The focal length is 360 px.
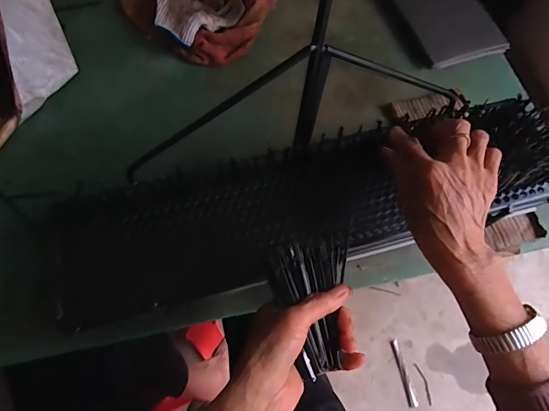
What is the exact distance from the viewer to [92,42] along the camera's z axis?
0.576 m

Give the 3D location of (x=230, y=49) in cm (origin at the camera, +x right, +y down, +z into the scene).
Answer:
(-7.3, -25.8, 59.5)

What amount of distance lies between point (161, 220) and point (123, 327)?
12.8cm

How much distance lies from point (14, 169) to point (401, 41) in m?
0.655

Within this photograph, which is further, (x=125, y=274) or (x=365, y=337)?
(x=365, y=337)

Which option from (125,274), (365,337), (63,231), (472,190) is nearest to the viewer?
(472,190)

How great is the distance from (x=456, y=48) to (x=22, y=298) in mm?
787

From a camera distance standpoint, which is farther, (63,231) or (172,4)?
(172,4)

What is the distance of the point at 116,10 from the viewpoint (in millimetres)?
617

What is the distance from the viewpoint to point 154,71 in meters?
0.580

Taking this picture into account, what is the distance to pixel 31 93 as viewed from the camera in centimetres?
51.6

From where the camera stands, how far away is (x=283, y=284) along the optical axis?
33.0 cm

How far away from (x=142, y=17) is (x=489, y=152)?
58.4 cm

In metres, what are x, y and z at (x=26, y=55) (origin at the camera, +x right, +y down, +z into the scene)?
(-0.356, -0.214, 0.510)

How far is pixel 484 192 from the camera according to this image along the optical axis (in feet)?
1.093

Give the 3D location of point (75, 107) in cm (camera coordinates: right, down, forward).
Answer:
(-30.2, -14.9, 54.2)

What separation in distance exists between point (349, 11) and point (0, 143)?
2.017 ft

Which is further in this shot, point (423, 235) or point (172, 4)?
point (172, 4)

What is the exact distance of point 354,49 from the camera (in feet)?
2.100

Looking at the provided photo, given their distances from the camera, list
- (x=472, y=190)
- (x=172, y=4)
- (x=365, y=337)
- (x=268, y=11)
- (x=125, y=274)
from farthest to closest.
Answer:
(x=365, y=337) → (x=268, y=11) → (x=172, y=4) → (x=125, y=274) → (x=472, y=190)

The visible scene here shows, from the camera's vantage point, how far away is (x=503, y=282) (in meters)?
0.319

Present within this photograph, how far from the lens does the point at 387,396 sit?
0.972m

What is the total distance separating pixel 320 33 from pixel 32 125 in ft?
1.534
